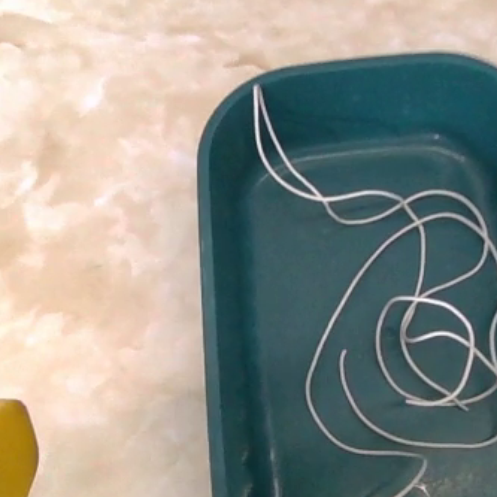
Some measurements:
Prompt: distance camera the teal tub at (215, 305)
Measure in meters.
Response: 0.240 m, roughly.

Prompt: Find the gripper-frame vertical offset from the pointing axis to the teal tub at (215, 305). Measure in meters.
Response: It's 0.065 m down.

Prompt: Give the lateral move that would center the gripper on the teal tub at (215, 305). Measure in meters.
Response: Approximately 0.044 m to the left.

